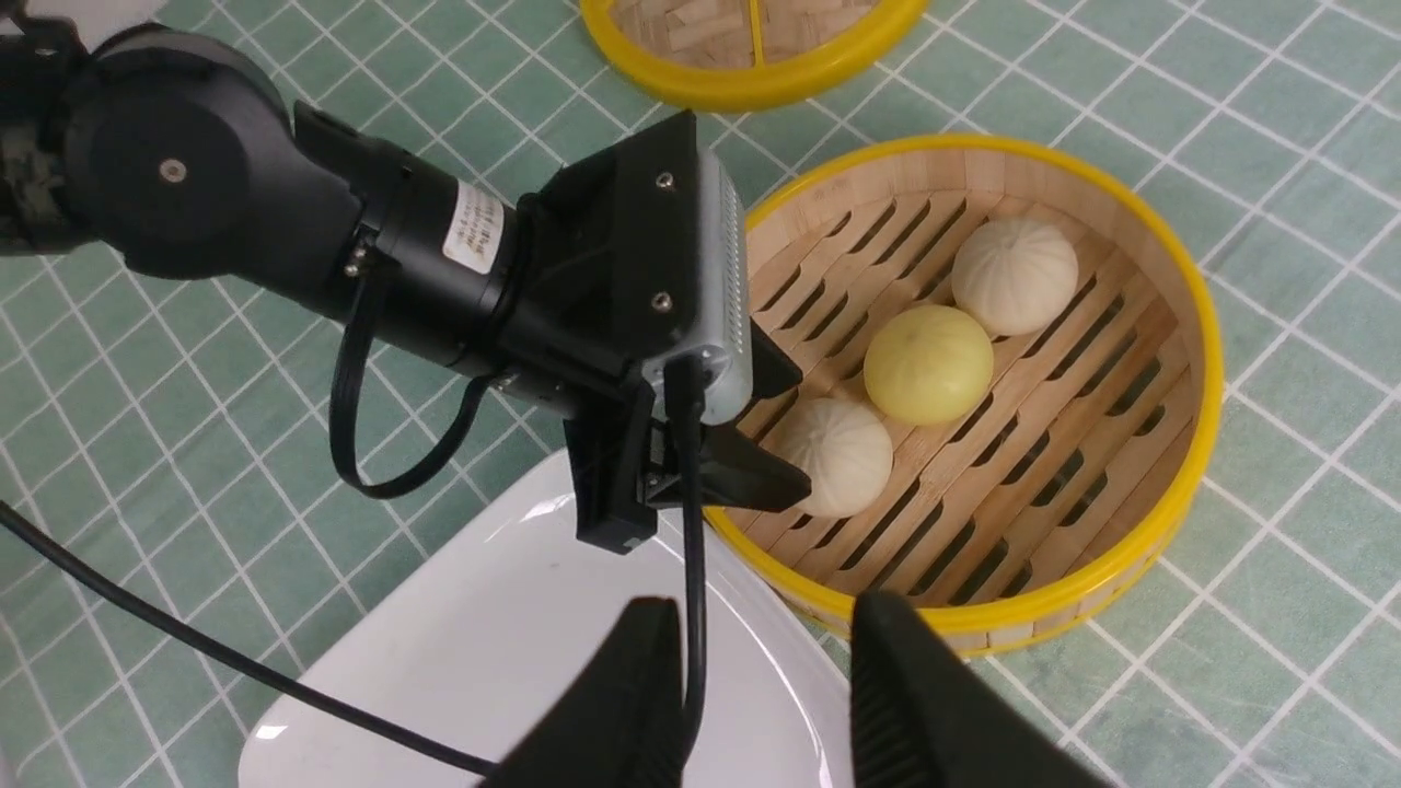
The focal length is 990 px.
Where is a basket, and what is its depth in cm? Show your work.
Pixel: (722, 56)
Opposite edges: (605, 55), (881, 55)
Size in pixels = 881 - 605 = 276 px
Actual size: about 16.3 cm
Depth = focal length * actual size / size in pixels = 990 * 16.3 / 276 = 58.5 cm
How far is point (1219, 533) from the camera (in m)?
0.416
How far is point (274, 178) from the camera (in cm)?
24.8
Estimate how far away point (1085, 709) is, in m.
0.401
